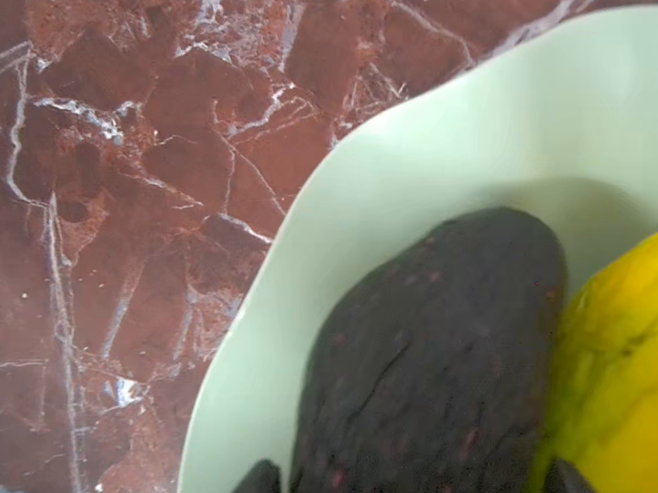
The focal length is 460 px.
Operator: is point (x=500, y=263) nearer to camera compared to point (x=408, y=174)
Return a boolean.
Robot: True
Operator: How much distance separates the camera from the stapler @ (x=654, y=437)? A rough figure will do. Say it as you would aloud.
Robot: No stapler visible.
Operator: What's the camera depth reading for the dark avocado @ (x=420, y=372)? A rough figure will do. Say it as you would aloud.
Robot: Eight centimetres.
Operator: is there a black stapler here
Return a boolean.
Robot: False
